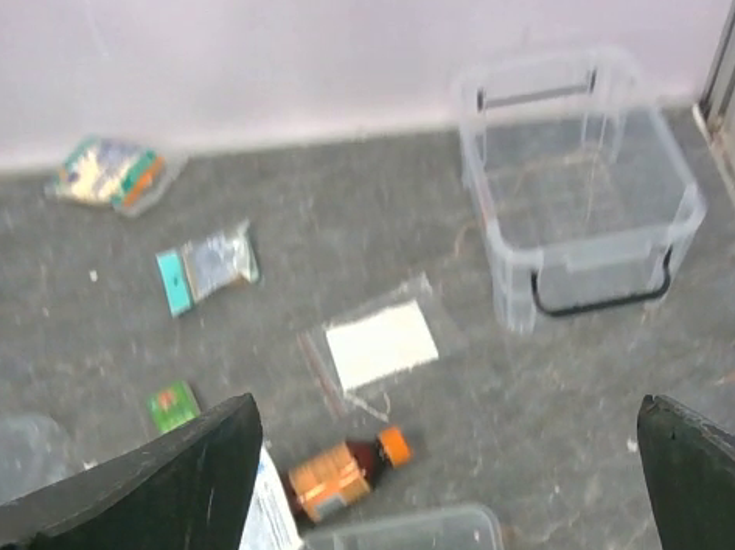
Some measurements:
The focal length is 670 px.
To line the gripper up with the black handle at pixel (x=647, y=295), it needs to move 15cm right.
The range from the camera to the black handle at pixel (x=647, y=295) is 53cm.
